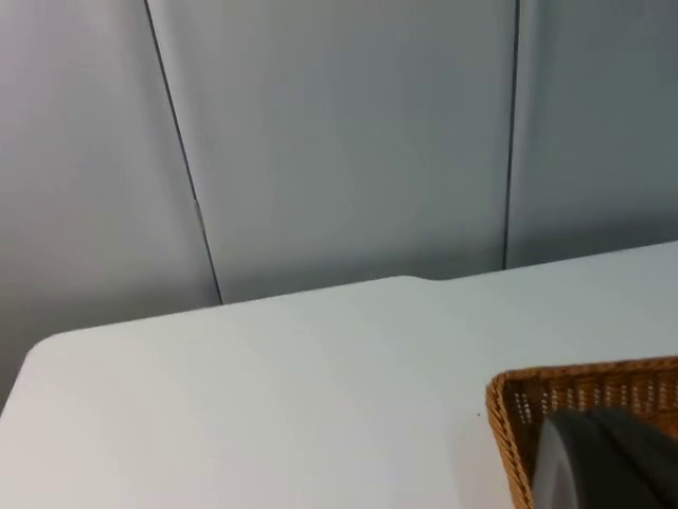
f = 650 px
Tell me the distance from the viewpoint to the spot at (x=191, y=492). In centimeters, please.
59.5 centimeters from the camera.

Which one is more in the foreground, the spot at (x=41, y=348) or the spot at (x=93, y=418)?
It looks like the spot at (x=93, y=418) is nearer.

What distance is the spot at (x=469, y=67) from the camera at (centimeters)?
Roughly 77.4 centimeters.

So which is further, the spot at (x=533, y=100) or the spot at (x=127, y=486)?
My answer is the spot at (x=533, y=100).

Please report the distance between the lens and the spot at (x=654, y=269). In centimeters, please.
That's 81.6 centimeters.

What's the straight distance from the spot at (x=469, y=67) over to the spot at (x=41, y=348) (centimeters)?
Best guess: 63.0 centimeters.

